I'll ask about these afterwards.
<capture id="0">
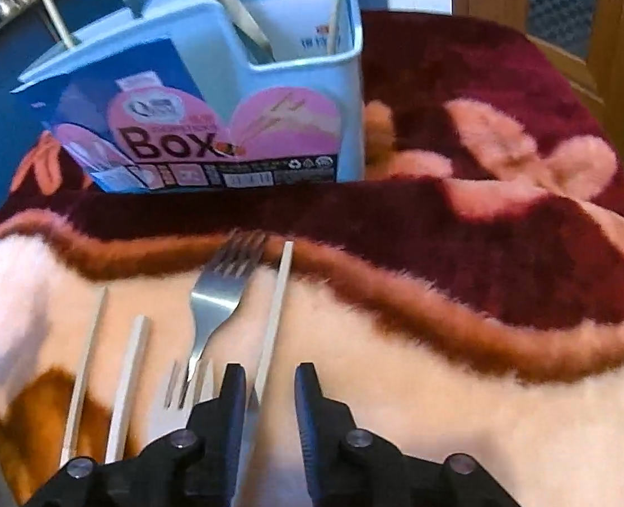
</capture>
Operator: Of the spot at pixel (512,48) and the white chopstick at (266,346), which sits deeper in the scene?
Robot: The spot at pixel (512,48).
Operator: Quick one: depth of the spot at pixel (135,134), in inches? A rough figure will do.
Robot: About 6 inches.
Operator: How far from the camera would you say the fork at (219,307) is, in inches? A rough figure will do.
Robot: About 6 inches.
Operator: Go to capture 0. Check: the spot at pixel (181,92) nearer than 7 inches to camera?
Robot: Yes.
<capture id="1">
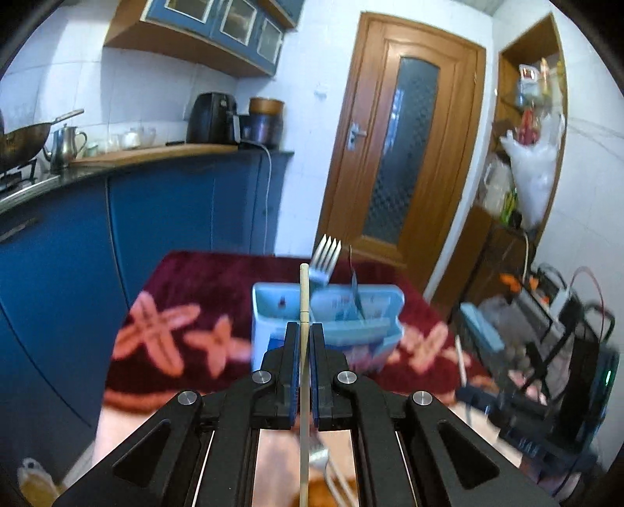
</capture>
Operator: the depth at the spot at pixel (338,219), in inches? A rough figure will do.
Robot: About 62 inches.
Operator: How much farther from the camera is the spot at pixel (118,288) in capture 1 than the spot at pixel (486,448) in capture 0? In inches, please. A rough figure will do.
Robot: 17 inches.
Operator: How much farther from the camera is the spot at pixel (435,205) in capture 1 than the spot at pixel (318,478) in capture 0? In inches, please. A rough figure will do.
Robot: 50 inches.
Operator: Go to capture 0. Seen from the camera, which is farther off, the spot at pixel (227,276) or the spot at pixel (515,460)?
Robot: The spot at pixel (227,276).
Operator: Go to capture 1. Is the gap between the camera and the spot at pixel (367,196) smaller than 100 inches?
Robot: Yes.
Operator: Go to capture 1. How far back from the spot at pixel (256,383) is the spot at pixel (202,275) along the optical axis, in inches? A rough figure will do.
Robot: About 14 inches.
